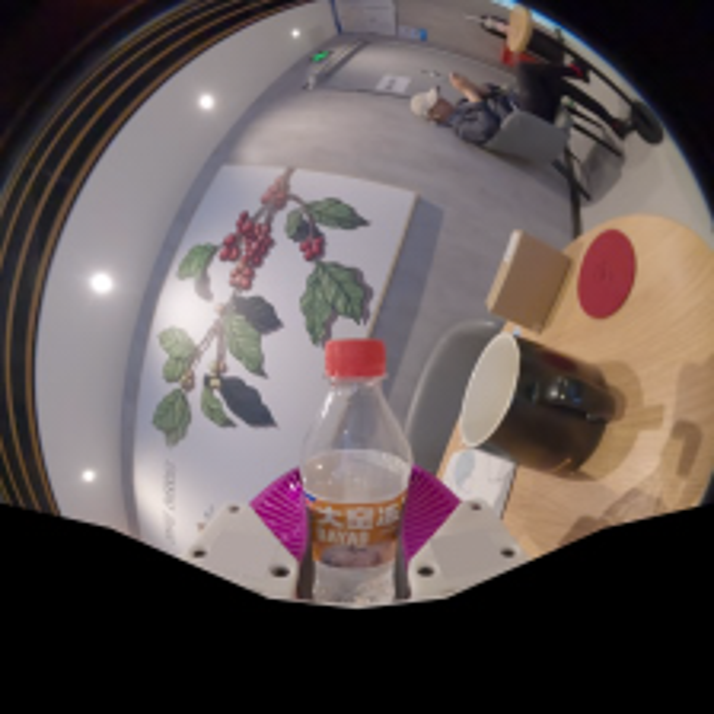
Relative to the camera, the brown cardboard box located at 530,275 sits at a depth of 26 centimeters.
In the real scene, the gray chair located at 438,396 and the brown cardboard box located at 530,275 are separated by 83 centimeters, point to point.
